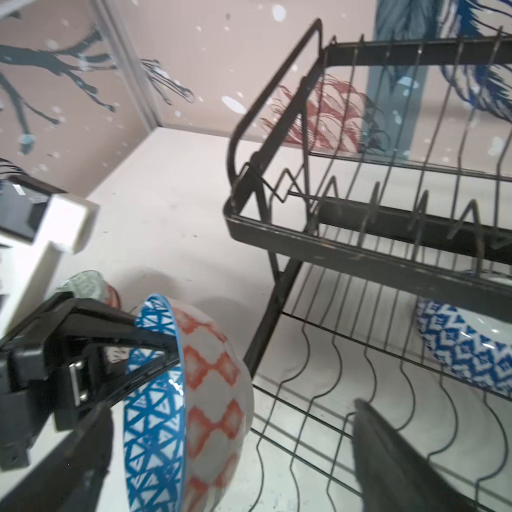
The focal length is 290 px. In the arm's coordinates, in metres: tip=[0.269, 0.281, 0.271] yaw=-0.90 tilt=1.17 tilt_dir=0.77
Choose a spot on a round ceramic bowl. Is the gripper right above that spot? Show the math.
Round ceramic bowl: at (210, 390)
Going straight down, the gripper lands at: (289, 479)
Offset right in the image ≈ -0.016 m
Offset up in the image ≈ 0.015 m
Image right, in the arm's axes = (cos(yaw), sin(yaw)) = (cos(-0.90), sin(-0.90)) = (0.622, -0.783)
Image up, in the arm's axes = (-sin(yaw), cos(yaw)) = (0.783, 0.622)
Move = offset right · image right + offset up · image up = -0.016 · (0.622, -0.783) + 0.015 · (0.783, 0.622) = (0.002, 0.022) m
Goal = tip + move = (0.269, 0.281) + (0.002, 0.022) = (0.271, 0.303) m
Distance to move = √(0.002² + 0.022²) = 0.022 m
Lined up (within 0.02 m)? 0.022 ≥ 0.02, so no
